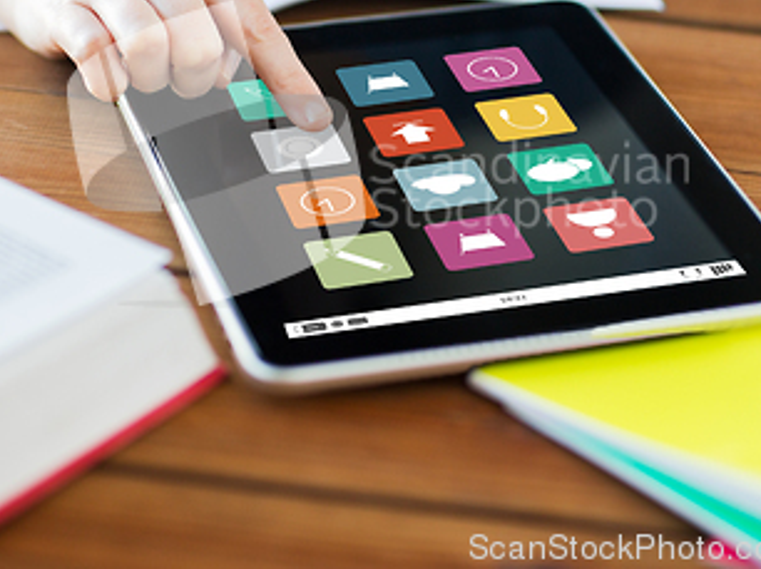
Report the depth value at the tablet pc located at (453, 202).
~49.1 cm
